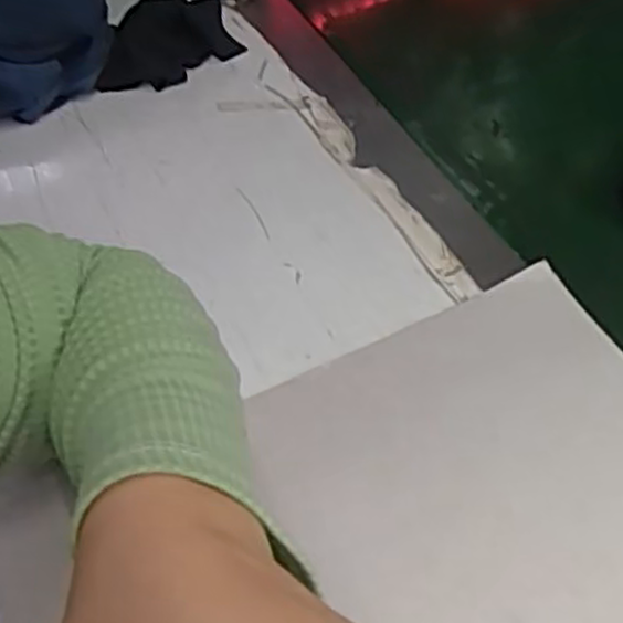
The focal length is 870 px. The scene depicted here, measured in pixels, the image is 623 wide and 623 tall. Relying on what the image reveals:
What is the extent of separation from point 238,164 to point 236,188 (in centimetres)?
2.0

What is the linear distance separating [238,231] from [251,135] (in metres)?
0.079

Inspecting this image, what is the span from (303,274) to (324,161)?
88mm

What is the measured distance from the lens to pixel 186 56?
0.571 metres

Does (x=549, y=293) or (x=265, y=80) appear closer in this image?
(x=549, y=293)

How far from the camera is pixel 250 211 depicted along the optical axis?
501mm

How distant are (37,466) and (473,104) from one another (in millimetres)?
620

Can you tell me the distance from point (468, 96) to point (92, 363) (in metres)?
0.663

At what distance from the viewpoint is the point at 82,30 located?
0.549 meters

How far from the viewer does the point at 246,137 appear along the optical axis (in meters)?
0.535

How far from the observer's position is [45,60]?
55.0 cm

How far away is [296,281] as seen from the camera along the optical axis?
1.542ft

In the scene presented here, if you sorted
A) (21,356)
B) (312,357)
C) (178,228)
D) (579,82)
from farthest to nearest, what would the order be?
(579,82), (178,228), (312,357), (21,356)

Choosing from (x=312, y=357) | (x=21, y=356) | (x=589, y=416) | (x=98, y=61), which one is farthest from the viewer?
(x=98, y=61)

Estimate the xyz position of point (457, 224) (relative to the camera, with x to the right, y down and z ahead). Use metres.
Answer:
(0.082, -0.048, 0.485)

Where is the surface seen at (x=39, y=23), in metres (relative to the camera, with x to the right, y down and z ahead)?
(-0.176, -0.185, 0.548)

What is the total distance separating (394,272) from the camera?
18.46 inches

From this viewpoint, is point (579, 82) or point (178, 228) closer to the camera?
point (178, 228)

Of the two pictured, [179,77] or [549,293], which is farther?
[179,77]

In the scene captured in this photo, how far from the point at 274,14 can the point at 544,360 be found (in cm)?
34.6

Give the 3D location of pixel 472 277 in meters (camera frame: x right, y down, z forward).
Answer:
(0.085, -0.018, 0.460)

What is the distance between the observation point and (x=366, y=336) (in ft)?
1.461

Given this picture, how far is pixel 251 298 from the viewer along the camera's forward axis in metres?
0.462
